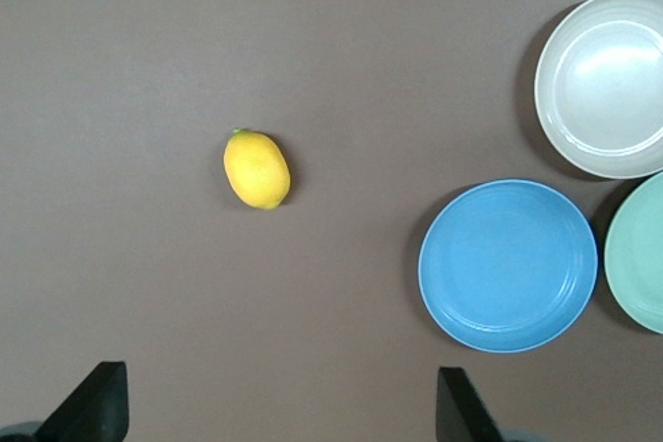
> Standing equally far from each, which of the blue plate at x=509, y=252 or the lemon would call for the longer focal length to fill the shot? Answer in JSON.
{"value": "the lemon"}
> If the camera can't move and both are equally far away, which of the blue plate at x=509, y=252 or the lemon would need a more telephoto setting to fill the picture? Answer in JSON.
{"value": "the lemon"}
